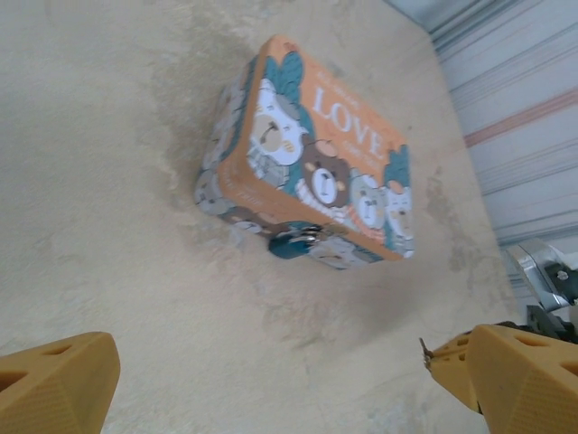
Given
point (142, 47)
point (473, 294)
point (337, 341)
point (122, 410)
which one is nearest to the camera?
point (122, 410)

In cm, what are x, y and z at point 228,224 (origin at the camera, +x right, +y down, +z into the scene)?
(-4.4, 0.6, 27.2)

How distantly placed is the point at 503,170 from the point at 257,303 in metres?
0.647

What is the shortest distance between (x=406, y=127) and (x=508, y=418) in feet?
1.659

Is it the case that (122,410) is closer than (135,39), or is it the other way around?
(122,410)

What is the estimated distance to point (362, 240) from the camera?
26.6 cm

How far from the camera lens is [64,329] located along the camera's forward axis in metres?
0.186

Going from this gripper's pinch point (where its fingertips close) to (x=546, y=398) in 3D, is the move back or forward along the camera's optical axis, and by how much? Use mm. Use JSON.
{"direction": "back", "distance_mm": 27}

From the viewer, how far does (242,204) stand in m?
0.240

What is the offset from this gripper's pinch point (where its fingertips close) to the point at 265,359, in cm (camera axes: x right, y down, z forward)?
(-1.7, 7.0, 16.8)

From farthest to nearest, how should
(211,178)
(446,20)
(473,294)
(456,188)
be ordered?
1. (446,20)
2. (456,188)
3. (473,294)
4. (211,178)

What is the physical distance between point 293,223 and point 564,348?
0.622 feet

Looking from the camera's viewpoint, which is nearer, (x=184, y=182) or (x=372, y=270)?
(x=184, y=182)

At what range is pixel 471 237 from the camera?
575 millimetres

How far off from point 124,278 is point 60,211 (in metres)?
0.052

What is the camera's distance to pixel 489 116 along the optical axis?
0.718 metres

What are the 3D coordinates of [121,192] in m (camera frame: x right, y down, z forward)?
(-0.105, -0.016, 0.225)

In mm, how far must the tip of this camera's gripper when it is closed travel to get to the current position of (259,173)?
130

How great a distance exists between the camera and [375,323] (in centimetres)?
35.5

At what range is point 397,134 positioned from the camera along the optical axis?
33.9cm

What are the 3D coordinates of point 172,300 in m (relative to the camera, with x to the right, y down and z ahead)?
(-0.073, 0.054, 0.228)

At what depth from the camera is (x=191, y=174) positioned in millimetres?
262

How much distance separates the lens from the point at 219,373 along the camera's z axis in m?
0.235

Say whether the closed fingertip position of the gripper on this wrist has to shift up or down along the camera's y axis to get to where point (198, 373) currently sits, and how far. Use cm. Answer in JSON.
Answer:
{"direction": "down", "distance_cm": 6.6}

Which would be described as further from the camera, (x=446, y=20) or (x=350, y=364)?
(x=446, y=20)

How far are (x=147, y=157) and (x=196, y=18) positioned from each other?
0.495 ft

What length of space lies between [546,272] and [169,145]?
26.3 centimetres
